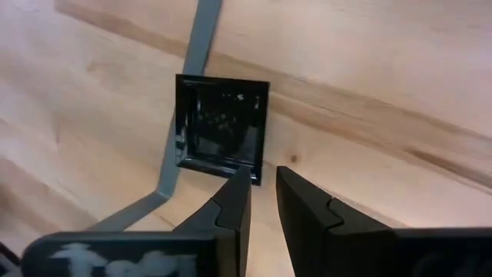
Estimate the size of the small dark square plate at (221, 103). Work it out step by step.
Actual size ≈ 6.3 cm
Opposite edges: (214, 174), (223, 79)
Apparent size = √((223 - 214)² + (174 - 79)²) = 95 px
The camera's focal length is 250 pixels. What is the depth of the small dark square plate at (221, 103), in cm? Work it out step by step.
Distance = focal length · actual size / apparent size = 250 · 6.3 / 95 = 16.6 cm
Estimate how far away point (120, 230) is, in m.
0.237
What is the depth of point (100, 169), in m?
0.231
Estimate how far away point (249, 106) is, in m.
0.155
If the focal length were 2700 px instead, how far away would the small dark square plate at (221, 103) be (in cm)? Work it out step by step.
Distance = focal length · actual size / apparent size = 2700 · 6.3 / 95 = 179.1 cm
